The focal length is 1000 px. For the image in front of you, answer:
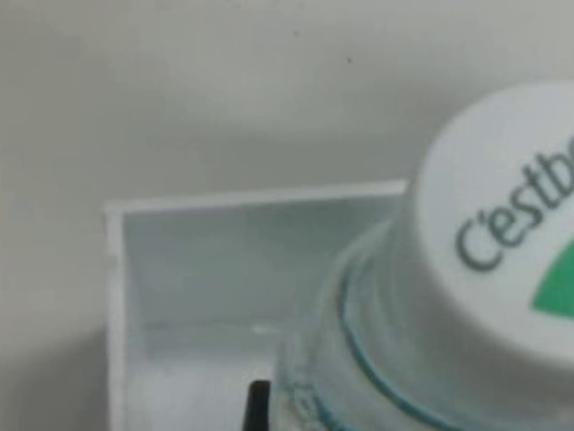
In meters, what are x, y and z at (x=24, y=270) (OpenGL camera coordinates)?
(-0.081, -0.017, -0.306)

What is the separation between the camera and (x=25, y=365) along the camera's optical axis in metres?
0.29

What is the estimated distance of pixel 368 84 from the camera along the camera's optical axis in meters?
0.34

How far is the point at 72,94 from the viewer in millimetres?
334

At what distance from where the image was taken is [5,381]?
0.29 metres

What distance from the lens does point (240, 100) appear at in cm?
33.6

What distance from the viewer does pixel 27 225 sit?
31.3 centimetres

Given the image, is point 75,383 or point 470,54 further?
point 470,54

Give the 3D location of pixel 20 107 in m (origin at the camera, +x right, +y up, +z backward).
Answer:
(-0.088, 0.036, -0.331)

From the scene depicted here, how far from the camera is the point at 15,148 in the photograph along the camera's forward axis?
1.063 ft

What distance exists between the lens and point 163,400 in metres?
0.29

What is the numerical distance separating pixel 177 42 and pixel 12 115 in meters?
0.06

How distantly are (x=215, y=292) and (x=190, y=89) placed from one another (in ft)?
0.29

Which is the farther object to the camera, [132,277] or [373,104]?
[373,104]

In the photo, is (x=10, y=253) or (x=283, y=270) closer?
(x=283, y=270)

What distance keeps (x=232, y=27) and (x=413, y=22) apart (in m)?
0.06

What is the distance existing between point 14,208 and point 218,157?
0.220ft

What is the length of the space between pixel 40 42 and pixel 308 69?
0.300ft

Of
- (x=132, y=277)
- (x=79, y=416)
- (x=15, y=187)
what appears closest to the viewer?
(x=132, y=277)

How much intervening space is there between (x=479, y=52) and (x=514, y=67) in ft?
0.04

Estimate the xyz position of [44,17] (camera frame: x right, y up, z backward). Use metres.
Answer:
(-0.084, 0.068, -0.347)

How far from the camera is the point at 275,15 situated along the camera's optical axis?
351 millimetres

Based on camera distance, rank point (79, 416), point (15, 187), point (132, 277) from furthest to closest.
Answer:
point (15, 187)
point (79, 416)
point (132, 277)
